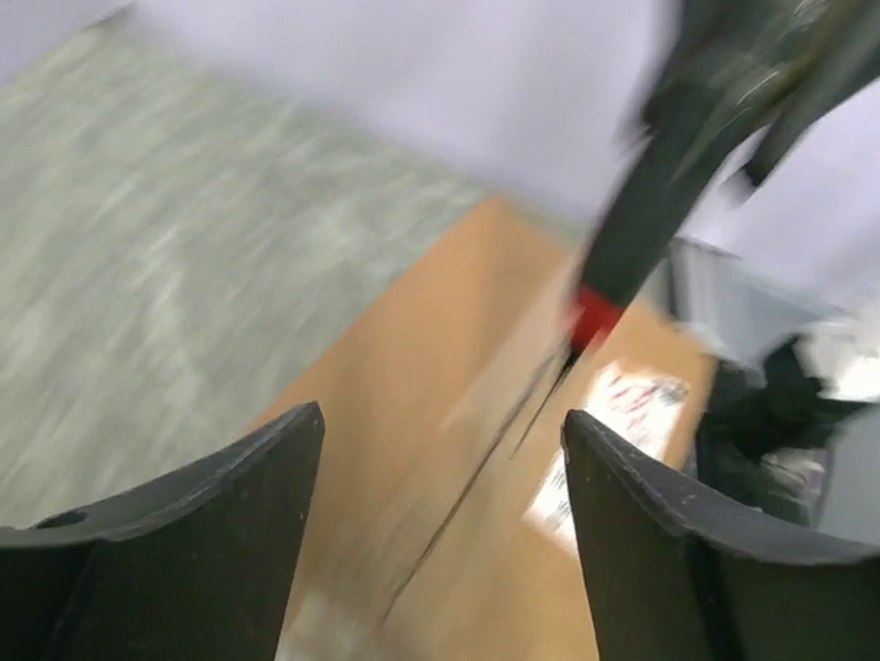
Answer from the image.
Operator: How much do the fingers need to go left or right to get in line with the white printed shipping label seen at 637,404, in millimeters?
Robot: 103 mm right, roughly.
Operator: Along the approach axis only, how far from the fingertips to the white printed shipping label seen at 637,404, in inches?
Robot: Looks like 4 in.
